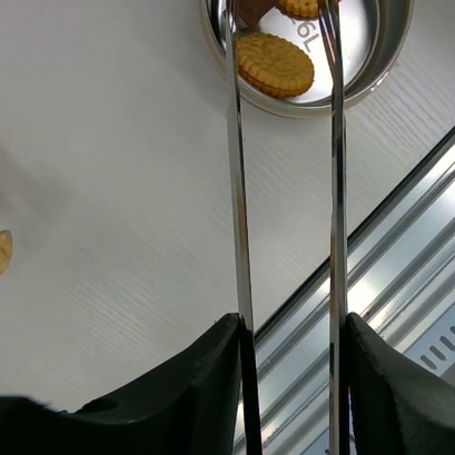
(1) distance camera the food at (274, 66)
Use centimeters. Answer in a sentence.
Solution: From the lens, the food at (274, 66) is about 23.8 cm away.
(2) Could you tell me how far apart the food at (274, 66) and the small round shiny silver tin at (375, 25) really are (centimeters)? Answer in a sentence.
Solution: The vector from the food at (274, 66) to the small round shiny silver tin at (375, 25) has a length of 7.7 cm.
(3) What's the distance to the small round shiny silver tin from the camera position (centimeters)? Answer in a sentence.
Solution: The distance between the lens and the small round shiny silver tin is 26.5 cm.
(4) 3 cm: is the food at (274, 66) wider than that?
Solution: Yes
